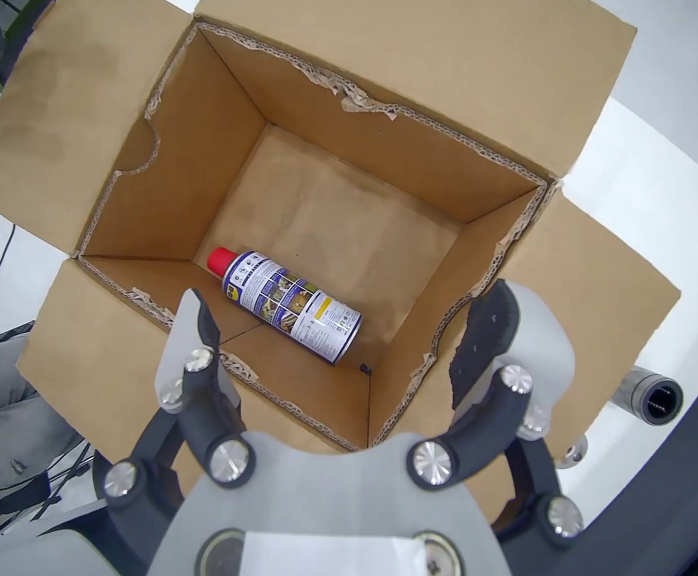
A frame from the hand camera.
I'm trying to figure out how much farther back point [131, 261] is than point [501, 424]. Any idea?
195 mm

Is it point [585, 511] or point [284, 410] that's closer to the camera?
point [284, 410]

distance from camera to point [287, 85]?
223 mm

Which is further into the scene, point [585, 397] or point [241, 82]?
point [241, 82]

